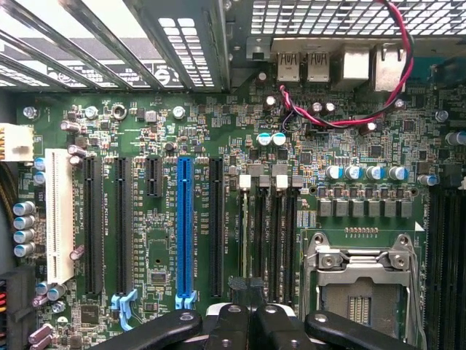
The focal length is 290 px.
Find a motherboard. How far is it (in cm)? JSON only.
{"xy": [169, 197], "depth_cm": 19.5}
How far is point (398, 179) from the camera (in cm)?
18.3
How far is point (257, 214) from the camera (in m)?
0.192
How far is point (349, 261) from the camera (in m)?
0.188
